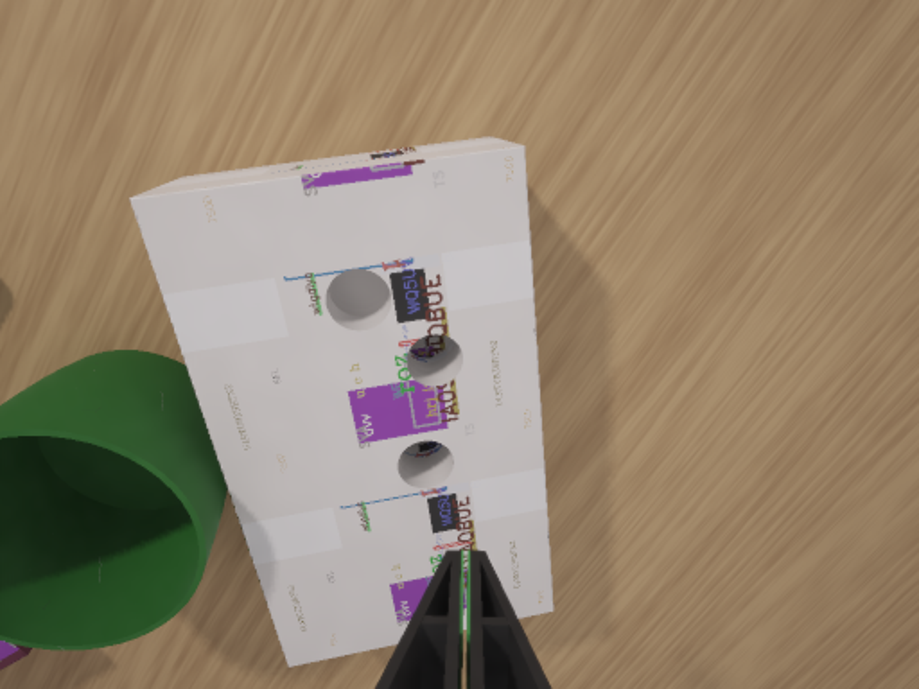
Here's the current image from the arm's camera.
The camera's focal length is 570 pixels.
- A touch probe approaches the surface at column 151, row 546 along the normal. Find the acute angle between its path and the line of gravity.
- approx. 85 deg
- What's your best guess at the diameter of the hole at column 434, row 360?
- approx. 2 cm
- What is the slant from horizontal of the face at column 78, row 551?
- approx. 85 deg
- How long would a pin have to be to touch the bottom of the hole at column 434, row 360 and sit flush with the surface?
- approx. 3 cm
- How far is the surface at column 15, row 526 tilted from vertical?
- approx. 4 deg
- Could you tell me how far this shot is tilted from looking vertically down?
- approx. 24 deg
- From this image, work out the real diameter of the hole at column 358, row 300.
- approx. 2 cm
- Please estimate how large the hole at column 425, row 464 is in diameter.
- approx. 2 cm
